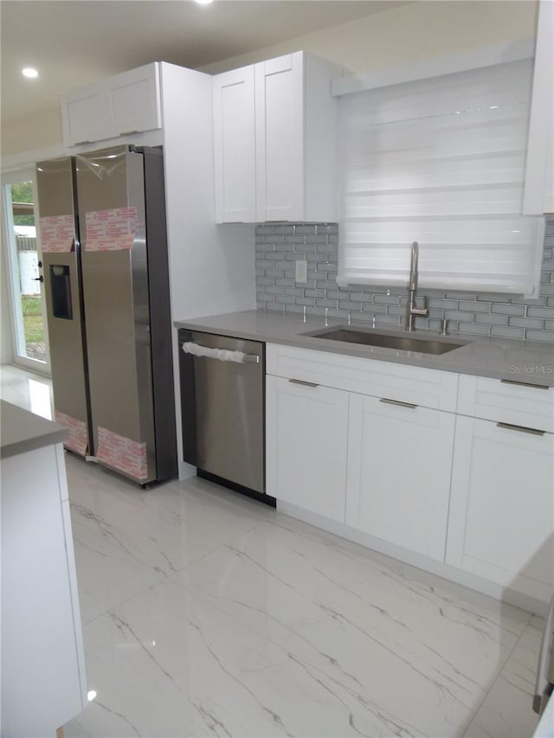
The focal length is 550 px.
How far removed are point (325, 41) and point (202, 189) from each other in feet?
3.40

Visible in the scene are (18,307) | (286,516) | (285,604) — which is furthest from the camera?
(18,307)

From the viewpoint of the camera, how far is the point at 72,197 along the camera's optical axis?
307 centimetres

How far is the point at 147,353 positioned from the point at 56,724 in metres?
1.81

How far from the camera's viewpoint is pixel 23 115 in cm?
500

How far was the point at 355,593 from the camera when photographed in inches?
86.9

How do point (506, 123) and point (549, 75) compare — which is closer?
point (549, 75)

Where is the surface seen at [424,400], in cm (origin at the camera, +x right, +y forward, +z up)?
(59, 217, -12)

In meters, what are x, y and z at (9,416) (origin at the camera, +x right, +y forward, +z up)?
(-0.72, 1.46, -0.13)

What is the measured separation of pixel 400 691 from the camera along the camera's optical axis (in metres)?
1.73

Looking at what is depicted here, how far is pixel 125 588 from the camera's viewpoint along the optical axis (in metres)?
2.24

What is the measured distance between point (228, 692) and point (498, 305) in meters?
1.95

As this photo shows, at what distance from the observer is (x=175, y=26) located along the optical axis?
9.43 feet

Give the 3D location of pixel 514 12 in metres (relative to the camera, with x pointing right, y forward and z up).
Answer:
(1.01, 2.33, 1.52)

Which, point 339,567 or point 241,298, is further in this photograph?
point 241,298

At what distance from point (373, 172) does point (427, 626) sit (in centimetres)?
214

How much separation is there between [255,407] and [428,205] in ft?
4.32

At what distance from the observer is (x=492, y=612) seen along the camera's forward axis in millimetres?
2096

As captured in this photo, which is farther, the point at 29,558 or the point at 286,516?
the point at 286,516

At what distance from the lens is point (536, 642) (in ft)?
6.35

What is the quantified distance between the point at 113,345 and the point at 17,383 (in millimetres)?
2818

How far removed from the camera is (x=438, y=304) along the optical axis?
2732 mm

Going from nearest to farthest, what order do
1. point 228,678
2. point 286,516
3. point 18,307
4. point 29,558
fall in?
point 29,558 < point 228,678 < point 286,516 < point 18,307
